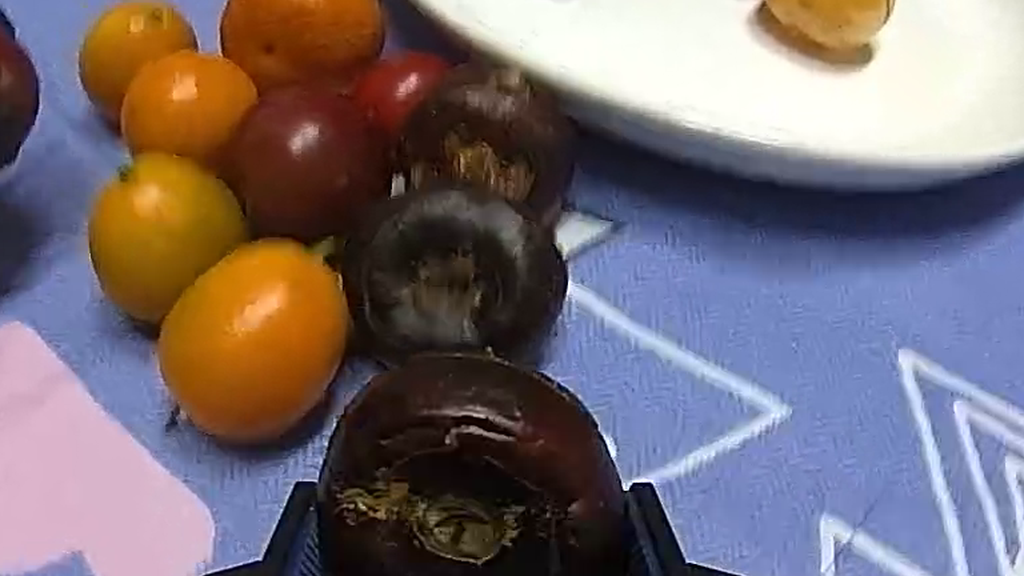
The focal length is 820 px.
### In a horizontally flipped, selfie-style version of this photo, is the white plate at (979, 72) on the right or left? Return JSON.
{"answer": "left"}

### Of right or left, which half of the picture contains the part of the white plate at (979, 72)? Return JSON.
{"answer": "right"}

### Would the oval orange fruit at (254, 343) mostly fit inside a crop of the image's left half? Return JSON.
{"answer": "yes"}

